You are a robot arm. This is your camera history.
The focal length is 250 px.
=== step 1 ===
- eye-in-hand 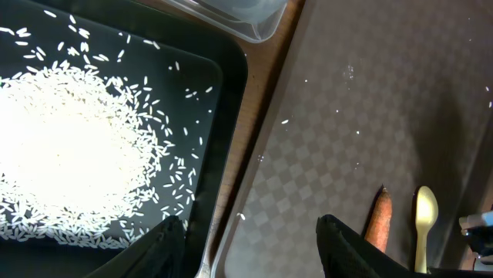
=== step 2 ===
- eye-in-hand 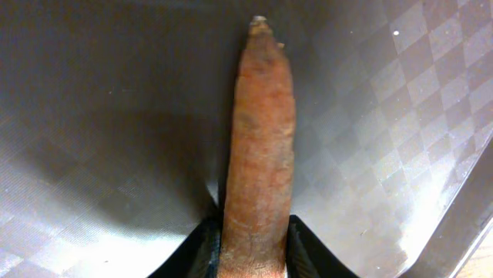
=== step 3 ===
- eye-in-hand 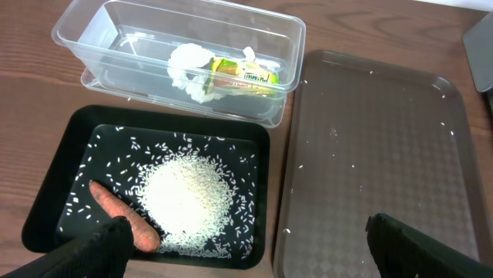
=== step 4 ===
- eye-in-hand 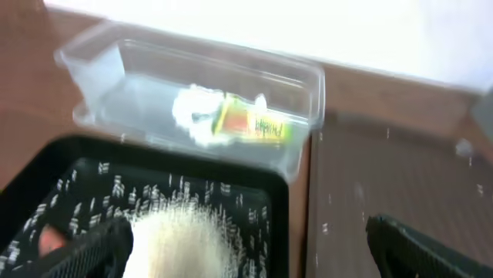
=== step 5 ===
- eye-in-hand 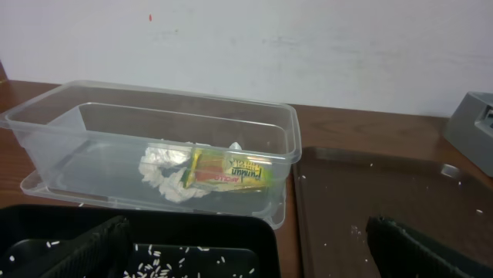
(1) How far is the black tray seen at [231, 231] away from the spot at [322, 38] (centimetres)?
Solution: About 45.9 centimeters, straight-line.
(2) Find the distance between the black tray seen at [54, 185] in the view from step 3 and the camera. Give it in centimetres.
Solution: About 31.3 centimeters.
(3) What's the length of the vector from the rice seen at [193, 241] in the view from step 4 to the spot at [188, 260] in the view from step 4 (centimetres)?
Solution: Just about 1.9 centimeters.
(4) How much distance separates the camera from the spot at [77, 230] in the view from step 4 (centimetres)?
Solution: Somewhere near 25.0 centimeters.
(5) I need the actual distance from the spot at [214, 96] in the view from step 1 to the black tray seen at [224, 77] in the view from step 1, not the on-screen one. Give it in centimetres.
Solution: Around 1.8 centimeters, point to point.
